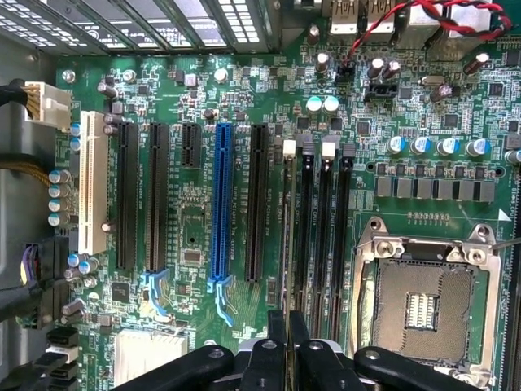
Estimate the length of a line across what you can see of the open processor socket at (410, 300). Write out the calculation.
Actual size ≈ 7.7 cm
Edges: (353, 297), (497, 307)
Size in the image = √((497 - 353)² + (307 - 297)²) = 144 px
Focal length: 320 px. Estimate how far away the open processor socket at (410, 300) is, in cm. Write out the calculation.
Depth = focal length × actual size / size in the image = 320 × 7.7 / 144 = 17.1 cm
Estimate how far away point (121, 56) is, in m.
0.199
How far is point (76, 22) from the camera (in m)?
0.162
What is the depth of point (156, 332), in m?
0.201
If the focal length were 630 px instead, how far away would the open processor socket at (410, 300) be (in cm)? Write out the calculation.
Depth = focal length × actual size / size in the image = 630 × 7.7 / 144 = 33.7 cm
